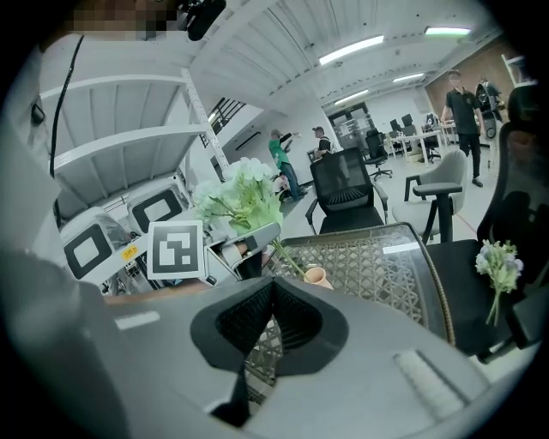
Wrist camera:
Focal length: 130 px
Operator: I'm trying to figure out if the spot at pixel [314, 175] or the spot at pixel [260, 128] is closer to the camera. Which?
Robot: The nearer one is the spot at pixel [314, 175].
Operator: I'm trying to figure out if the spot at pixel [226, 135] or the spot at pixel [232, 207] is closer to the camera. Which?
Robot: The nearer one is the spot at pixel [232, 207].
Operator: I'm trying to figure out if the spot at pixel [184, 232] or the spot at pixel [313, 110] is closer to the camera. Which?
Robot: The nearer one is the spot at pixel [184, 232].
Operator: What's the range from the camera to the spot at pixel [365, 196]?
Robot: Roughly 96.4 cm.
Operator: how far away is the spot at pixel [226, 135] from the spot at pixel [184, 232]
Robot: It's about 439.5 cm.
